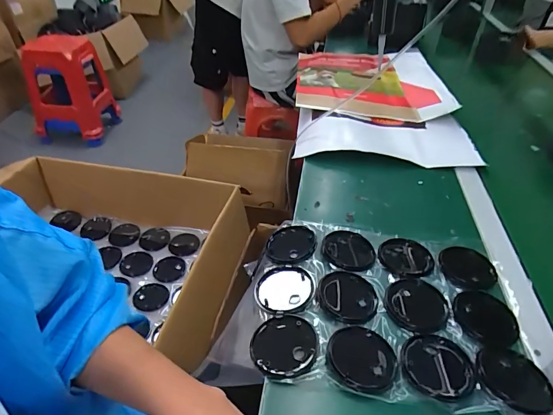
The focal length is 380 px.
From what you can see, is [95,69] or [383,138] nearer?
[383,138]

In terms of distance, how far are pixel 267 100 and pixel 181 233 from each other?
896mm

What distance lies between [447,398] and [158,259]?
28.75 inches

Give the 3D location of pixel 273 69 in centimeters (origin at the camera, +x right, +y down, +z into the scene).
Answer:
(-1.1, -58.3, 158.9)

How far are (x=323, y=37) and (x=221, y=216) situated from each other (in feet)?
3.049

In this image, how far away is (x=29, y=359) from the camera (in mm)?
296

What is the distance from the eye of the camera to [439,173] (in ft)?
2.431

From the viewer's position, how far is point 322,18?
1.399m

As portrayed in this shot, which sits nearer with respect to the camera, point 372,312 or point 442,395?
point 442,395

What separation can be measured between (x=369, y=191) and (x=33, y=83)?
7.083 ft

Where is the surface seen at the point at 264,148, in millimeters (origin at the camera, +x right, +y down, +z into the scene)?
(-39, -194, 1227)

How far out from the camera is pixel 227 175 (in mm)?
1248

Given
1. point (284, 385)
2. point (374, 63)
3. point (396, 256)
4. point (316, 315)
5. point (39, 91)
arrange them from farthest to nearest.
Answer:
point (39, 91) → point (374, 63) → point (396, 256) → point (316, 315) → point (284, 385)

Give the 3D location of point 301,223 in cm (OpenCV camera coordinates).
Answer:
(4.0, 2.4, 59.1)

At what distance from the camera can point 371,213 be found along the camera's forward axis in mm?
630

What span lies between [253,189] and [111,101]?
168.0 centimetres

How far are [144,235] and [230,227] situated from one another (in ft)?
0.756

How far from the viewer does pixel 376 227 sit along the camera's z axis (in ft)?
1.949

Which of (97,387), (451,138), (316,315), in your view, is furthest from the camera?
(451,138)

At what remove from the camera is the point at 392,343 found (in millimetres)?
438

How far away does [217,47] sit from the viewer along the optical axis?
1770mm

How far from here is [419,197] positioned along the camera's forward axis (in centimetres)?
67.2

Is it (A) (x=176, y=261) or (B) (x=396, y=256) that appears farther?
(A) (x=176, y=261)
